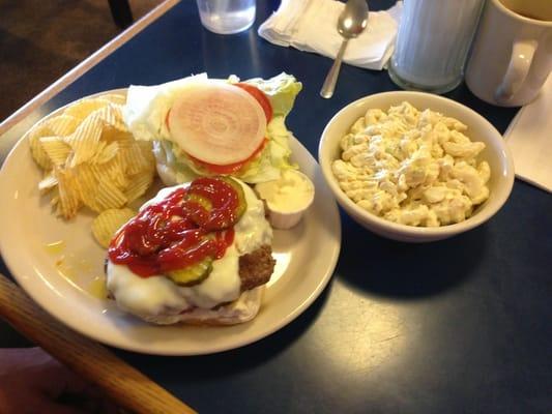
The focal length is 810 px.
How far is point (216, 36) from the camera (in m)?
0.824
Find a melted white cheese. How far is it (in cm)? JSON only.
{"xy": [202, 292], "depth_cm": 55.6}
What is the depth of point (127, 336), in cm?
57.3
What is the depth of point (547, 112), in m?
0.739
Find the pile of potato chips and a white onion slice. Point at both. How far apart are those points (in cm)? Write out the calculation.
Pile of potato chips: pixel (91, 157), depth: about 65.8 cm
White onion slice: pixel (216, 123), depth: about 64.7 cm
Gap in the image plane: about 10.6 cm
Depth gap = 65.8 - 64.7 = 1.1 cm
Straight-line distance = sqrt(gap in the image plane^2 + depth gap^2) = sqrt(10.6^2 + 1.1^2) = 10.7 cm
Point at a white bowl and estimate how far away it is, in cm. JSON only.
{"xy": [444, 108], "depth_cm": 66.3}
